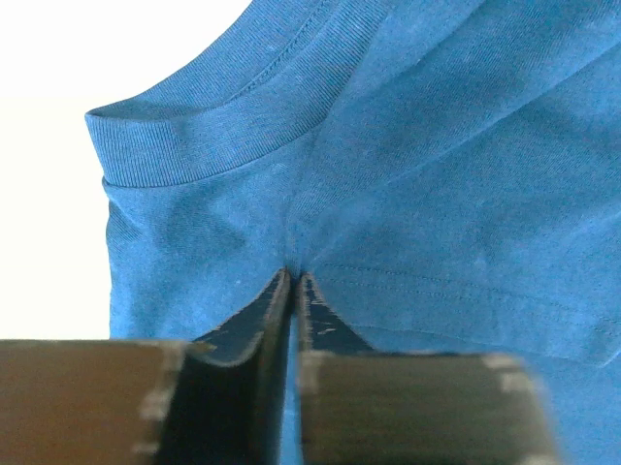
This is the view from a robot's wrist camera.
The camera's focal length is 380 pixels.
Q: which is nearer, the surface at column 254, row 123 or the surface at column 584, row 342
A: The surface at column 254, row 123
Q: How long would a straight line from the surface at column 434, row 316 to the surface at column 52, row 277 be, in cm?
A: About 16.3 centimeters
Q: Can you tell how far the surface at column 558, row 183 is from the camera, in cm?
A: About 14.2 centimeters
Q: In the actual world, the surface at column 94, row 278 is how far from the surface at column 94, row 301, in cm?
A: About 1.1 centimeters
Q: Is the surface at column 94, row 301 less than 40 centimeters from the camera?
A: Yep
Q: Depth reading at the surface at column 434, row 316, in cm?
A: About 16.1 centimeters
